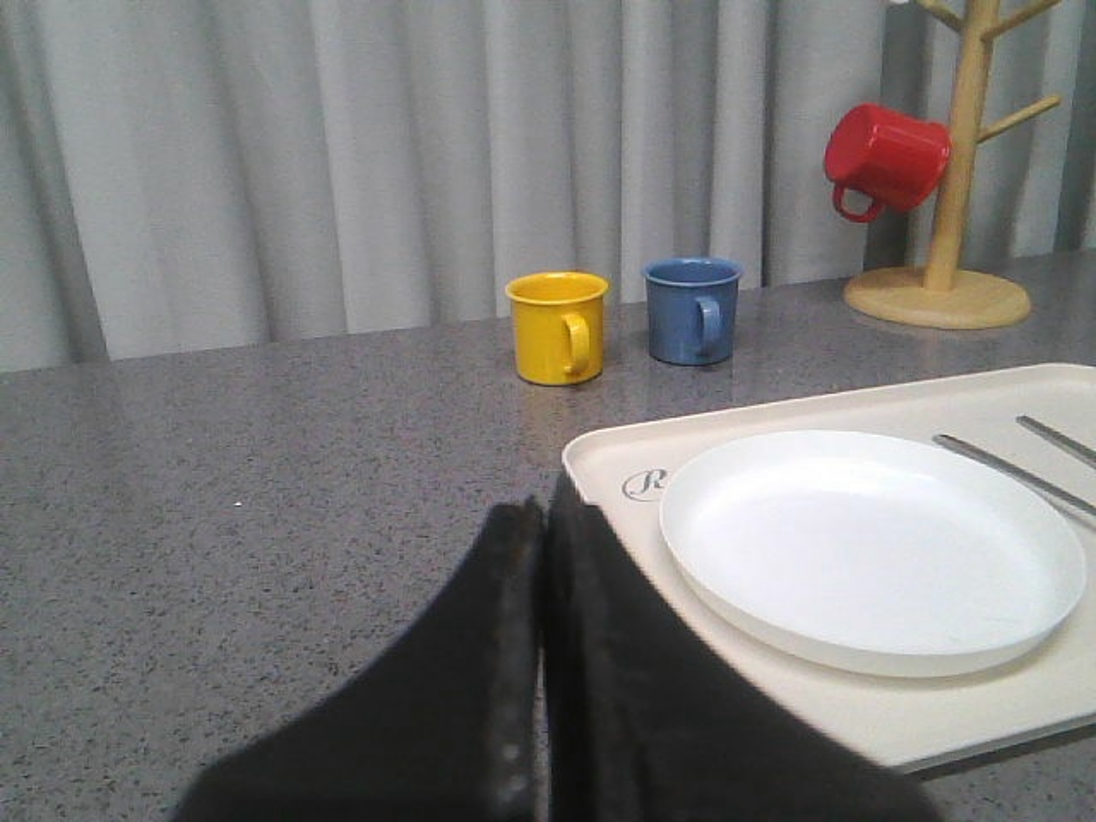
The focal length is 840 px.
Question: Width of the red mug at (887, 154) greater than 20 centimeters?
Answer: No

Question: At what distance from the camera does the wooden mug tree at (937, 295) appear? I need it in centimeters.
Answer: Approximately 75.7 centimeters.

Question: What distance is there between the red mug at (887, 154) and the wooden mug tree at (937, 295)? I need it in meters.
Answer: Approximately 0.151 meters.

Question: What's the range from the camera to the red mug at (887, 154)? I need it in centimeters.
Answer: I'd say 68.0 centimeters.

